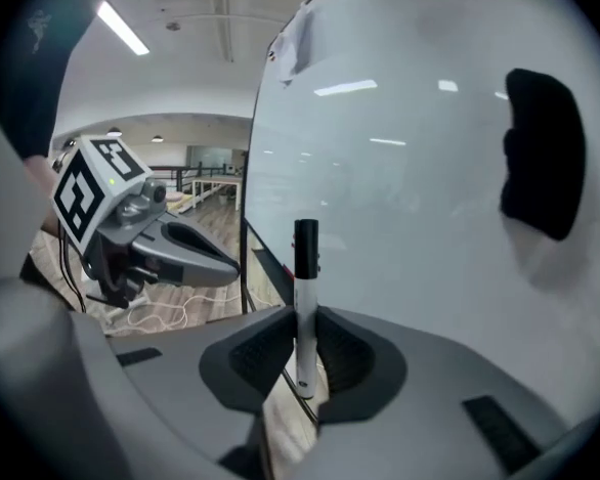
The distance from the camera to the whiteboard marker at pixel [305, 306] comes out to 11.2 cm.
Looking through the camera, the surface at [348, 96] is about 17.0 cm away.
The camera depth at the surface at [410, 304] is 13.9 cm.
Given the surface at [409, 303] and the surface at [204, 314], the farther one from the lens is the surface at [204, 314].
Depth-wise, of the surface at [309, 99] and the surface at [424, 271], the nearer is the surface at [424, 271].
